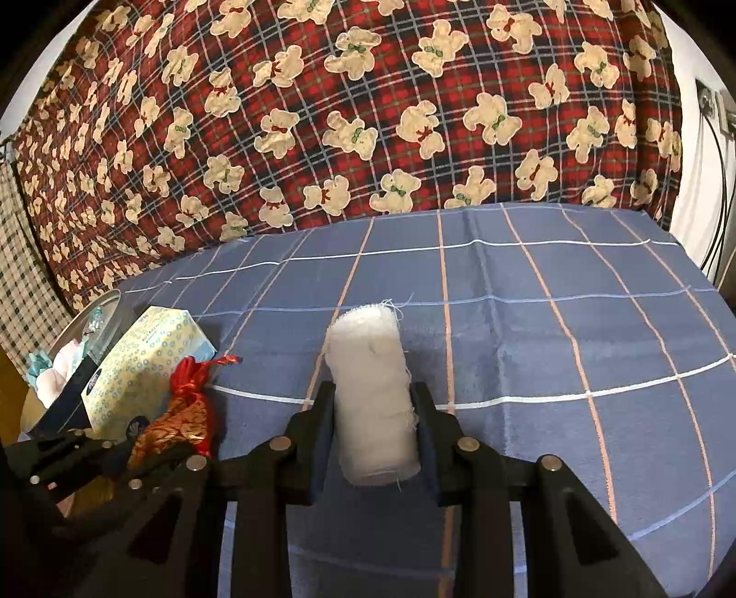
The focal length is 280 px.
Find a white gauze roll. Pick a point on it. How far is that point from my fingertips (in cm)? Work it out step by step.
Where the fingertips would meet: at (373, 394), depth ≈ 12.9 cm
White gauze roll: at (373, 396), depth ≈ 10.3 cm
Forward = object depth - fingertip depth = 10.3 - 12.9 = -2.6 cm
Right of the fingertips ≈ 0.0 cm
Down from the fingertips ≈ -0.7 cm
Distance = √(forward² + right² + down²) = √((-2.6)² + 0.0² + (-0.7)²) = 2.7 cm
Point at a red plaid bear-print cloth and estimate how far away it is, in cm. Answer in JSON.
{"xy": [368, 115], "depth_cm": 29.0}
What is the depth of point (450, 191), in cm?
34.8
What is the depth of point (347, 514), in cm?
11.5
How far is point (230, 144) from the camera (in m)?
0.309
